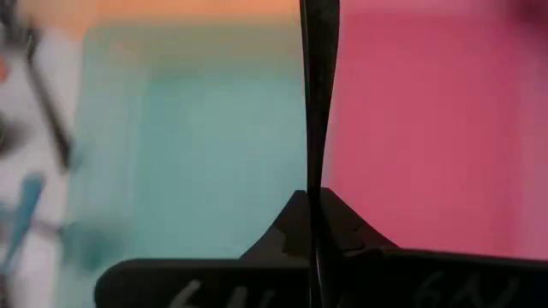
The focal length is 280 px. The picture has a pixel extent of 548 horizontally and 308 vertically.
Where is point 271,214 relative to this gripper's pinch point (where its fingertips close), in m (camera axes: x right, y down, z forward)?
(-0.016, 0.035, 0.145)

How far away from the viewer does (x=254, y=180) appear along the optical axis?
0.849 ft

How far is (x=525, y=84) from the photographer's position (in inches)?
9.85

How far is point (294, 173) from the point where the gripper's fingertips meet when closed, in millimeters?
148

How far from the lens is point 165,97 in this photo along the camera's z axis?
27.4cm

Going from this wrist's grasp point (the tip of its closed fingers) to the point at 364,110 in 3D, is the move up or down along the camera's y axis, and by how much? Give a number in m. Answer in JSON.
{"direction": "up", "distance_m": 0.060}

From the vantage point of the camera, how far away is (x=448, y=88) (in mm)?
257

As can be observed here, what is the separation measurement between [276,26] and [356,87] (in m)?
0.102

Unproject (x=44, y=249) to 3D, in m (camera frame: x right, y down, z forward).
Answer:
(-0.225, 0.091, 0.264)

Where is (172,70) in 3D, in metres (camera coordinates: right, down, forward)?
(-0.107, -0.087, 0.281)

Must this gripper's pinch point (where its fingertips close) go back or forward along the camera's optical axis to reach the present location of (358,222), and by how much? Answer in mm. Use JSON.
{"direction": "back", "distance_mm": 33}

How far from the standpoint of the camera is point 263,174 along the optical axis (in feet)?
0.850

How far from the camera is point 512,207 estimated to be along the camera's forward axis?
0.784 feet

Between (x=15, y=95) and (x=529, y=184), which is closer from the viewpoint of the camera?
(x=529, y=184)

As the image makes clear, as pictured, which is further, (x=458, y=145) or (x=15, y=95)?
(x=15, y=95)

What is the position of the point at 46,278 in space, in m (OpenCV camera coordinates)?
(-0.219, 0.117, 0.260)

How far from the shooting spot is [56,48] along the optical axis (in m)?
0.291

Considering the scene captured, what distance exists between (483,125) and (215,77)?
0.841ft

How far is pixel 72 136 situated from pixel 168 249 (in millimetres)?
152

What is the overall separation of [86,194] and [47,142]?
0.070m

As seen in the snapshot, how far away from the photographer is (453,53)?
261 millimetres

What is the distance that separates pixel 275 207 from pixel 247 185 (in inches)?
1.29

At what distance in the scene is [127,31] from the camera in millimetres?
289

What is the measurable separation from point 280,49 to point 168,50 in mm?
116
